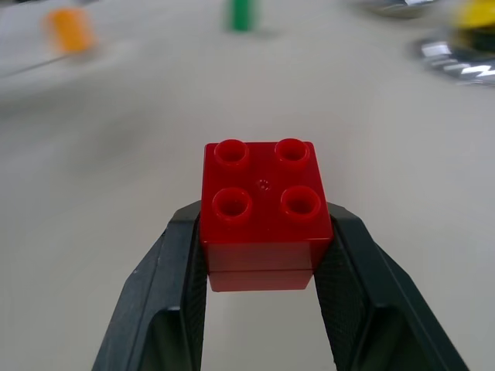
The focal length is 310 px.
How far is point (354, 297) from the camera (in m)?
0.061
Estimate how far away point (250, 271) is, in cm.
8.3
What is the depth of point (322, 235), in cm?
7.1
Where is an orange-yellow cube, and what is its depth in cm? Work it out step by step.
Location: (69, 29)
Edges: (52, 39), (89, 23)
Size in the image = sqrt((89 - 52)**2 + (39 - 23)**2) = 40 px
Actual size ~ 4.8 cm
Depth = focal length * actual size / size in the image = 310 * 4.8 / 40 = 37.2 cm
